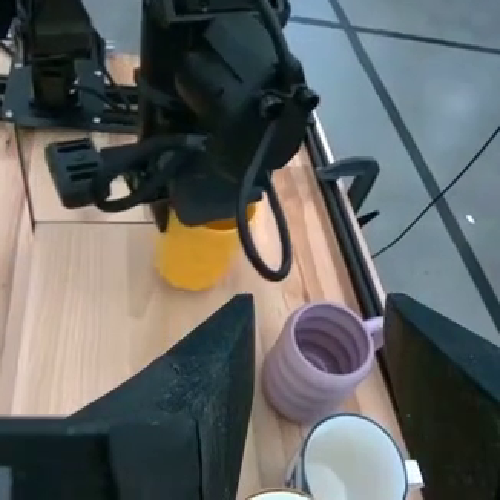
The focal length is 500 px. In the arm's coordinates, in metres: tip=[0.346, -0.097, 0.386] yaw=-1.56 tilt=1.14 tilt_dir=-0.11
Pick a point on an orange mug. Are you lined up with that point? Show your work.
Orange mug: at (197, 255)
Where the gripper would land if lowered vertically: below the image
Gap right in the image ≈ -0.015 m
Gap up in the image ≈ 0.239 m
Image right, in the arm's axes = (cos(yaw), sin(yaw)) = (cos(-1.56), sin(-1.56)) = (0.011, -1.000)
Image up, in the arm's axes = (-sin(yaw), cos(yaw)) = (1.000, 0.011)
Move = gap right * image right + gap up * image up = -0.015 * (0.011, -1.000) + 0.239 * (1.000, 0.011) = (0.239, 0.018) m
Goal = tip + move = (0.346, -0.097) + (0.239, 0.018) = (0.585, -0.079) m
Length of the move = sqrt(0.239^2 + 0.018^2) = 0.240 m
Lined up (within 0.02 m)? 0.240 >= 0.02, so no
